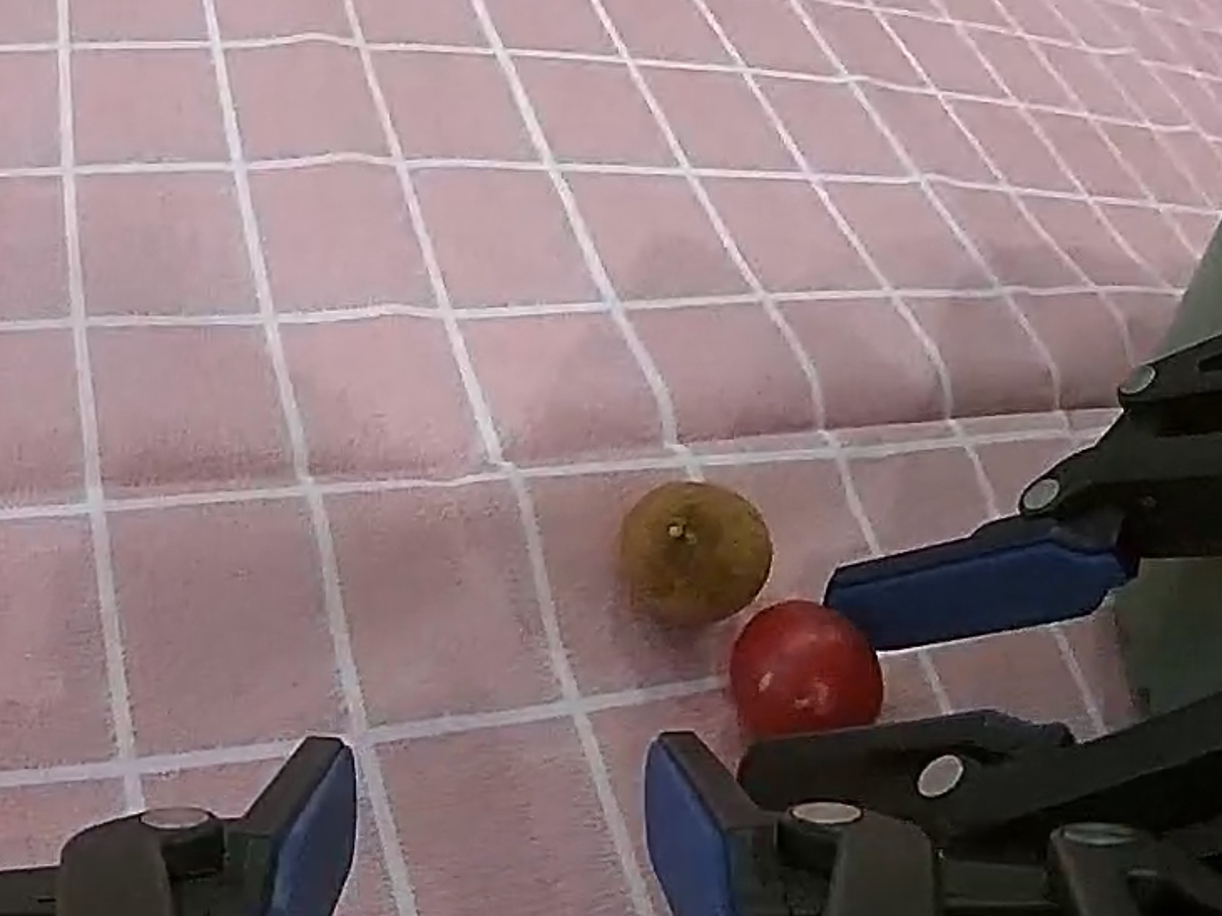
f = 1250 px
> Starting from the brown fruit at (696,552), which way in the image do you go to reach the pink cloth at (161,189): up or down?
up
> In the frame, is the pink cloth at (161,189) to the right or to the left of the red fruit at (804,674)?
left
> Direction in the image for moving the red fruit at (804,674) to the pink cloth at (161,189)? Answer up or down.
up
> Hey, can you tell me if the brown fruit at (696,552) is narrower than 1.3 centimeters? Return a boolean.
false
> To get to the brown fruit at (696,552), must the pink cloth at (161,189) move right or left in the picture?
right
